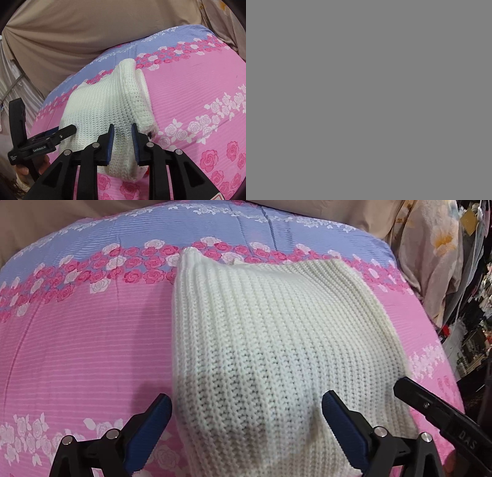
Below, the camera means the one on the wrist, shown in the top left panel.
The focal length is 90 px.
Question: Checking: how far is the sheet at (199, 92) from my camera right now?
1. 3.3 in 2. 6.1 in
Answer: 2. 6.1 in

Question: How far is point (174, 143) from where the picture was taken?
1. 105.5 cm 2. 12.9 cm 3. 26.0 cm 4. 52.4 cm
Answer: 2. 12.9 cm

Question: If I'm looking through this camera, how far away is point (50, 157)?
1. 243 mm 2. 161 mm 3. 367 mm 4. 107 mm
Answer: 1. 243 mm

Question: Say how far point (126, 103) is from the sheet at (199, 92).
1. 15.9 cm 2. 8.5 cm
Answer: 1. 15.9 cm

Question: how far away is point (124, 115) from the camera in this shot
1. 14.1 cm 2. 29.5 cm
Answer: 1. 14.1 cm

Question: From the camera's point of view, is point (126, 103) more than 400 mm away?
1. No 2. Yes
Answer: 1. No

